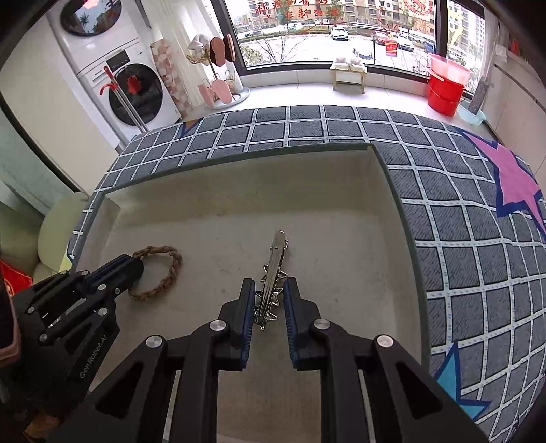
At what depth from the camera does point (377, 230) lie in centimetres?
13.6

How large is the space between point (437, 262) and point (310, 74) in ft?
5.96

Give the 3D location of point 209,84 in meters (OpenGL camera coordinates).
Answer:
(-0.465, 1.199, -1.343)

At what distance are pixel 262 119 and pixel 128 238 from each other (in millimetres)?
211

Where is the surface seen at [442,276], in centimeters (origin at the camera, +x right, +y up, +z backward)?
(12.6, -3.2, -11.0)

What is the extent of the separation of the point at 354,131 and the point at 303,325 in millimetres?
208

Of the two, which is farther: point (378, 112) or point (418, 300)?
point (378, 112)

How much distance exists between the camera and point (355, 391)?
0.132 feet

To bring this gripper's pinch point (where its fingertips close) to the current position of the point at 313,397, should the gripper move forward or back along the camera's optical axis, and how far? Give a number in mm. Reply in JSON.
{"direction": "back", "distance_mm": 35}

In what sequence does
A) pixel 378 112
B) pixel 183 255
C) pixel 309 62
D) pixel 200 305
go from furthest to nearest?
pixel 309 62, pixel 378 112, pixel 183 255, pixel 200 305

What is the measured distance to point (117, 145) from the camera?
102.1cm

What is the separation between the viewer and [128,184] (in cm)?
18.9

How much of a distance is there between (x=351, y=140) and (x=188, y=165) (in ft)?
0.53

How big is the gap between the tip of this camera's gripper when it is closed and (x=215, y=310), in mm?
40

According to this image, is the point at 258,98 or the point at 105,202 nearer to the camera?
the point at 105,202

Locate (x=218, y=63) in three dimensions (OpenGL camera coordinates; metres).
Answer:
(-0.341, 1.197, -1.096)

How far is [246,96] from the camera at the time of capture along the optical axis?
143.8cm

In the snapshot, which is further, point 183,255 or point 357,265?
point 183,255

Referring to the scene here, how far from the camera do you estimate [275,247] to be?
0.14 m

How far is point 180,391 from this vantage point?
0.04 meters

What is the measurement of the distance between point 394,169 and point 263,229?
13.3 cm

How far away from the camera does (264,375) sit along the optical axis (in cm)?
10.6

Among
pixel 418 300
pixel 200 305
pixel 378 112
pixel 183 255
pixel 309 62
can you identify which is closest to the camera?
pixel 418 300

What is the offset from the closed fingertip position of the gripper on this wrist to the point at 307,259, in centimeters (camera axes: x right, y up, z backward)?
(2.6, 1.8, -0.9)

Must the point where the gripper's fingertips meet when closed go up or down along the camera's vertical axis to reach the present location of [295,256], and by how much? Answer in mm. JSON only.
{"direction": "up", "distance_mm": 20}

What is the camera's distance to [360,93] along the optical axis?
121.1cm

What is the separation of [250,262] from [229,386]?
8.7 centimetres
